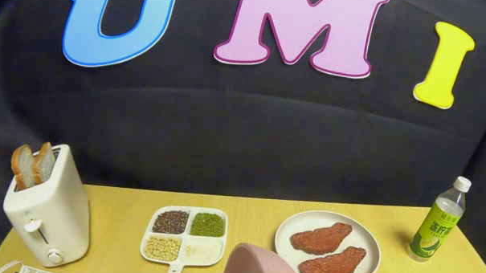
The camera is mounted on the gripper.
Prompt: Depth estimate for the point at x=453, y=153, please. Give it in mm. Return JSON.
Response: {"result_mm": 638}

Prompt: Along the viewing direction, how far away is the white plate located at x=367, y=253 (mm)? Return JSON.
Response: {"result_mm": 378}

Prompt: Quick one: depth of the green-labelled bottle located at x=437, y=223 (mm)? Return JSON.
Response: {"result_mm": 335}

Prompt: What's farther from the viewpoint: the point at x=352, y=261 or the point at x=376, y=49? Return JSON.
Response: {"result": "point at x=376, y=49"}

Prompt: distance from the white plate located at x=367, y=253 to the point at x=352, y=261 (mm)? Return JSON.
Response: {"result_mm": 44}

